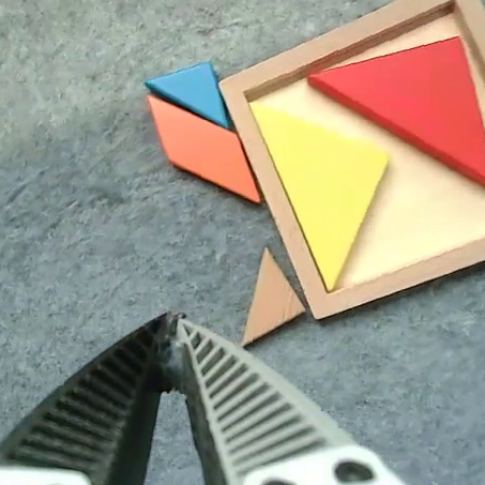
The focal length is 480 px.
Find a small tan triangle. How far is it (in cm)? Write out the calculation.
Pixel: (276, 304)
Edge pixels: (254, 297), (304, 309)
Size in pixels = sqrt((304 - 254)^2 + (309 - 297)^2) = 51 px
Actual size: about 2.3 cm
Distance from the camera = focal length * actual size / size in pixels = 480 * 2.3 / 51 = 21.6 cm
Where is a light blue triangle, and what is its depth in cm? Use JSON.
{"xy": [191, 88], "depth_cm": 22.7}
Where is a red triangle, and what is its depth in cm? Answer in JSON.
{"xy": [417, 91], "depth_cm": 21.2}
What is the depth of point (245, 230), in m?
0.232
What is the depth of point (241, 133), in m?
0.223
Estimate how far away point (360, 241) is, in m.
0.222
